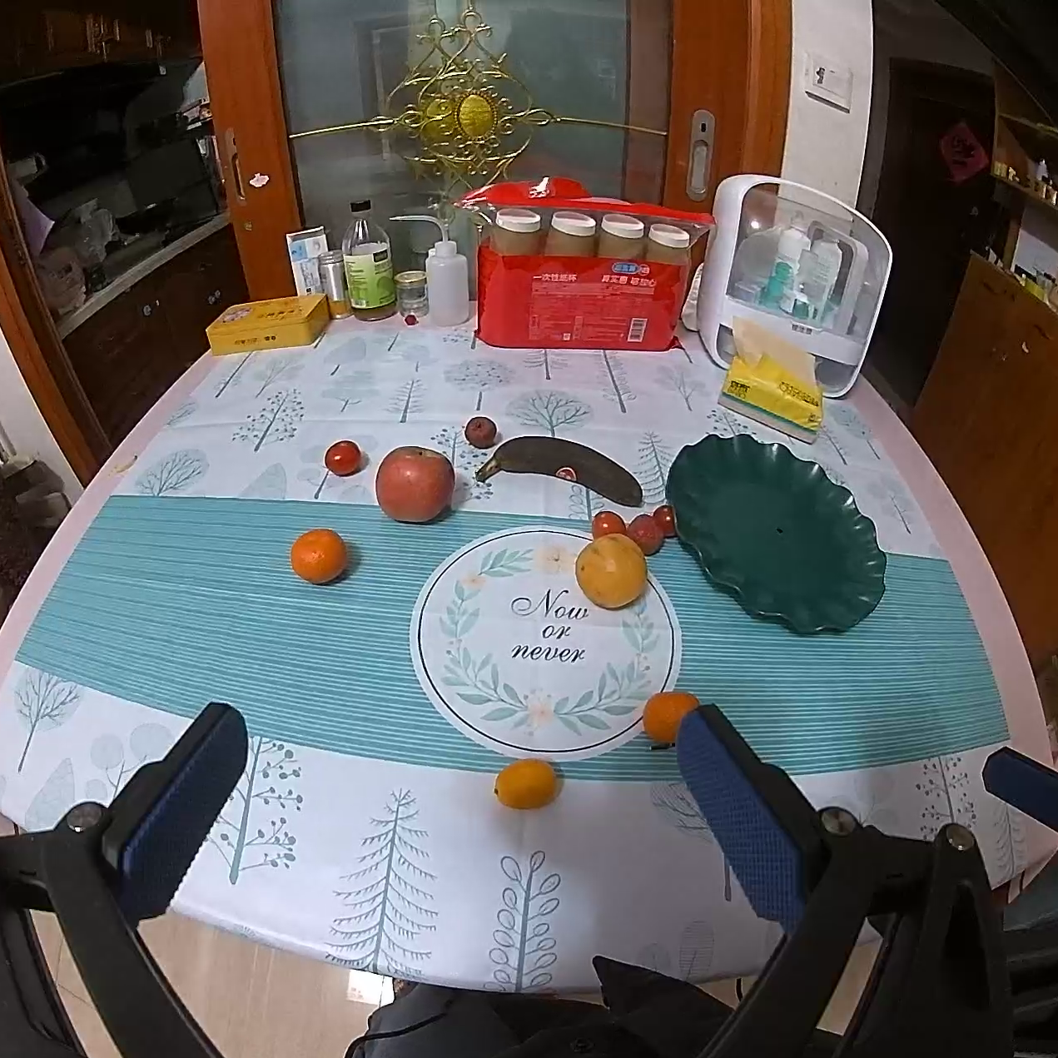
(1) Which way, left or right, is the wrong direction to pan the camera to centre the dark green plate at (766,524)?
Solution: Left.
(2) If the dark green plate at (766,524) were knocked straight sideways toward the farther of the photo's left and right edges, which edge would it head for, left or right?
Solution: Left.
